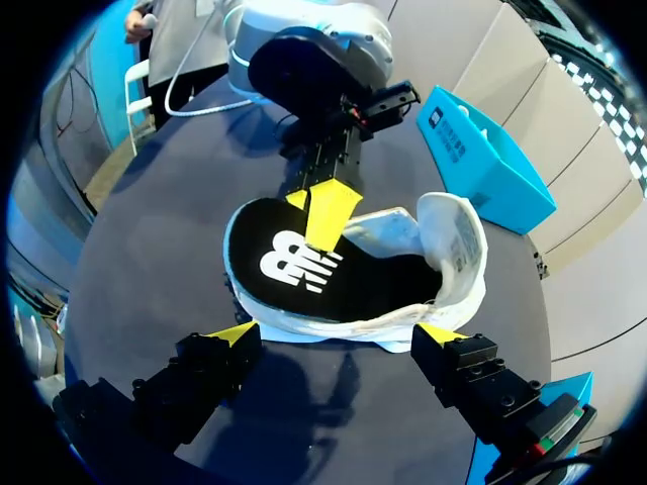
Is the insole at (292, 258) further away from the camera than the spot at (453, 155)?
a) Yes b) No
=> b
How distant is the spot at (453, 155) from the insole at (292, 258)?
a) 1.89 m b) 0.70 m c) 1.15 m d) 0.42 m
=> d
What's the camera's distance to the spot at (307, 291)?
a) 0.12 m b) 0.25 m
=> a
